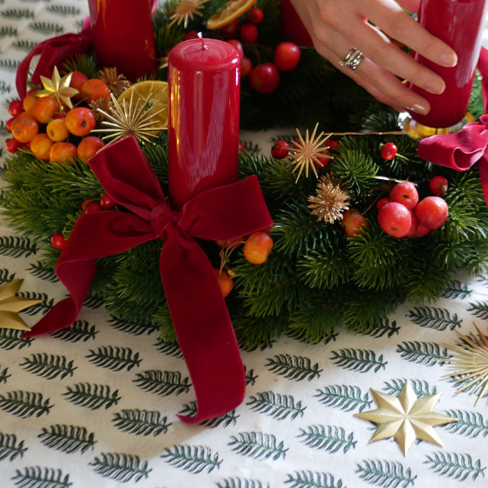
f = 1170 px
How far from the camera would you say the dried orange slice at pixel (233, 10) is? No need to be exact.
1.08 metres
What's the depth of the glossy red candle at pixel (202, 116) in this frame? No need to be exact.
0.85 metres
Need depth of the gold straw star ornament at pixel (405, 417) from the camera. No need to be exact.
0.83 metres
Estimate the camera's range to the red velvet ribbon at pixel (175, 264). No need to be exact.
0.86 metres
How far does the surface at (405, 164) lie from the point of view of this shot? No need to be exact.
0.94 metres
